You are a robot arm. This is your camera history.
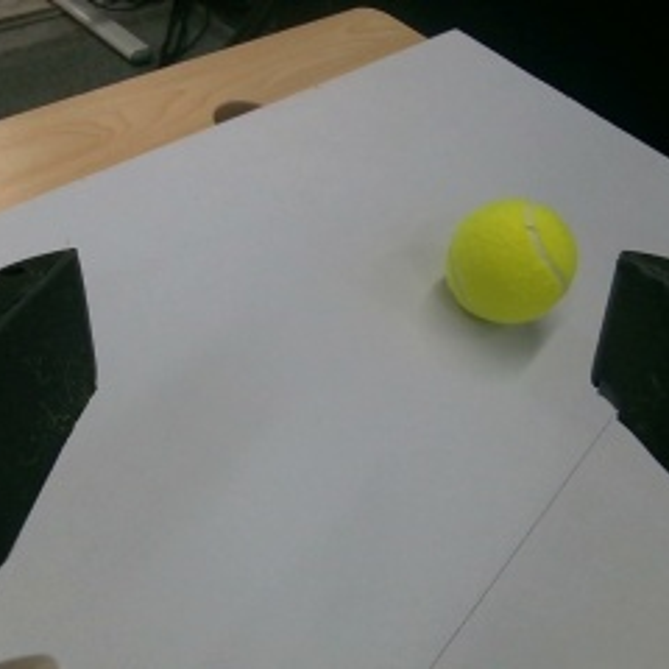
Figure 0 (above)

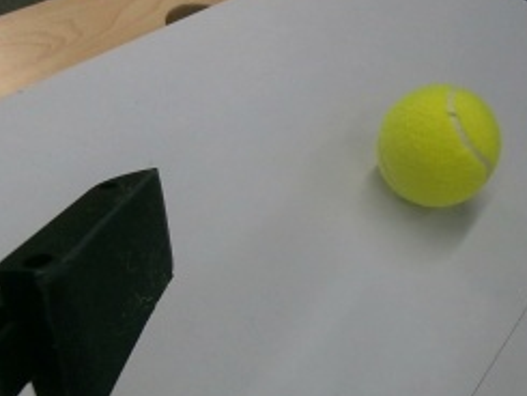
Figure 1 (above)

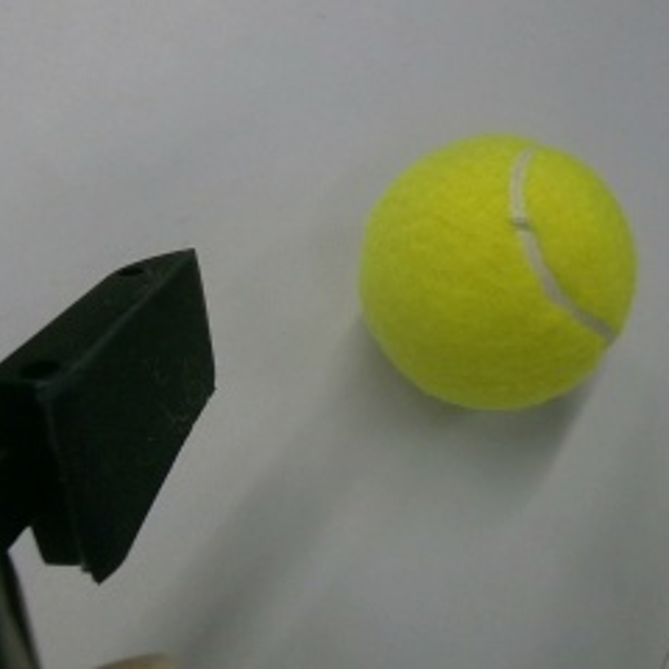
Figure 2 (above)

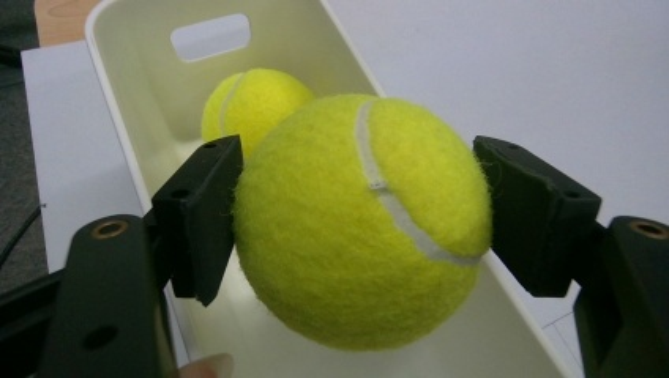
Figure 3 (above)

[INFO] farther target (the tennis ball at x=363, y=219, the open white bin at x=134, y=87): The open white bin.
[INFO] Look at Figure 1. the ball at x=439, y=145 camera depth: 9 inches.
